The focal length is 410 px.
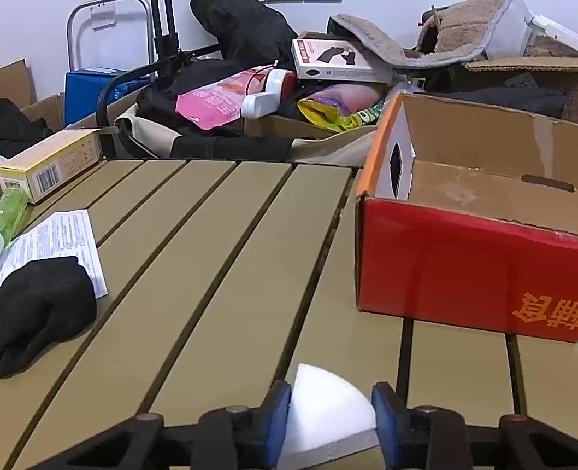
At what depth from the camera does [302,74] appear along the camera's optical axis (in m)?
0.533

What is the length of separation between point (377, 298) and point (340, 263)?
5.4 cm

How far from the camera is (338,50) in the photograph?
56.2cm

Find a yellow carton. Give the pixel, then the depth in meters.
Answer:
[52, 162], 0.404 meters

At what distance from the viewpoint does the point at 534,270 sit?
0.569 ft

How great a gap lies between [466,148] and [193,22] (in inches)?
30.90

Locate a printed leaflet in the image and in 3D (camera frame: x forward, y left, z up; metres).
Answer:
(62, 236), at (0.318, 0.198, 0.005)

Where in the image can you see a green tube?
(6, 220)

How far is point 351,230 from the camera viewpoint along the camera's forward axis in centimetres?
30.1

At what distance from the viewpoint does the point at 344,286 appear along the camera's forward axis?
0.811ft

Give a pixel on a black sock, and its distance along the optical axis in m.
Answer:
[29, 313], 0.210 m

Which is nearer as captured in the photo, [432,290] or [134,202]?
[432,290]

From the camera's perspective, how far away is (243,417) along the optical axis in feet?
0.328

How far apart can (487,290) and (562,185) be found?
25.4cm

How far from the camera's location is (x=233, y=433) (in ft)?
0.280

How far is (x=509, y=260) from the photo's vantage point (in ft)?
0.575

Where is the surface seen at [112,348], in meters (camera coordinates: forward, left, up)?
(0.215, 0.104, -0.062)

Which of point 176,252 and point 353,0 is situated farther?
point 353,0

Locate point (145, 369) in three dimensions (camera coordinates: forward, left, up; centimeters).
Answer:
(20.1, 7.9, -6.9)

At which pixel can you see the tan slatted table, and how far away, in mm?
[205, 274], 266 mm

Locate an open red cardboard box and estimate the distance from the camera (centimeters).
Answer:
[544,230], 16.5 centimeters

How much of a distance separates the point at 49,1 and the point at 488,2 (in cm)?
117.9
